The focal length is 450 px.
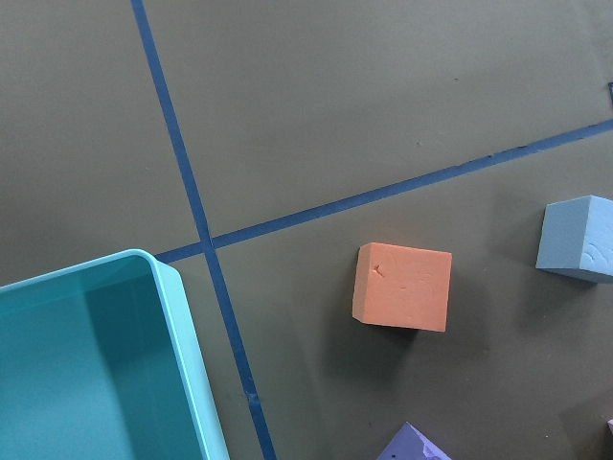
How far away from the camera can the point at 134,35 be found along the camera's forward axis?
395mm

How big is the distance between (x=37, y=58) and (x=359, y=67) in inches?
11.18

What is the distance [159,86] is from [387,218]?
233 millimetres

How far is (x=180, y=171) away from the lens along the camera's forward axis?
0.387 metres

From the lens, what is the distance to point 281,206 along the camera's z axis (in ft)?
1.280

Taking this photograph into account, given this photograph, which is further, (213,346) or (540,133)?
(540,133)

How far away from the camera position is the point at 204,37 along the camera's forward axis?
0.399 m

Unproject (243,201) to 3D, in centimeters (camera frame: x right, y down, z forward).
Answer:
(-5.5, -2.7, 38.9)

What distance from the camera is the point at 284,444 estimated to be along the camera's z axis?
37.3 cm

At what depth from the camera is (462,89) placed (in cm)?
41.0

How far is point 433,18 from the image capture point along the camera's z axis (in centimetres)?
41.5

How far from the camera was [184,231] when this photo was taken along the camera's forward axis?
1.256ft

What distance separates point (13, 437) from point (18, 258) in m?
0.145

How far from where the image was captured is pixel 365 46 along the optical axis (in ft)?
1.339

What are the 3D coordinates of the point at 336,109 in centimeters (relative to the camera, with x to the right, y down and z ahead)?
(2.7, -11.1, 40.1)

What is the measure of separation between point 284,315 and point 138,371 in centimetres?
12.9

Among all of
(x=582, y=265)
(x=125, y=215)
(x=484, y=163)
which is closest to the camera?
(x=582, y=265)

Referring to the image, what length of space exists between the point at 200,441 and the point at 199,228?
17.4 cm

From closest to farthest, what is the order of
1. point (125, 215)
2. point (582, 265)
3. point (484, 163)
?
point (582, 265) < point (125, 215) < point (484, 163)

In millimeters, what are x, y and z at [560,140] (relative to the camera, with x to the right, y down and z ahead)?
(235, -85, 412)

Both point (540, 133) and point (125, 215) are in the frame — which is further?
point (540, 133)

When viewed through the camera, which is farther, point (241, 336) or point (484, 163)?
point (484, 163)

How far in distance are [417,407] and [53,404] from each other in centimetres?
30.2
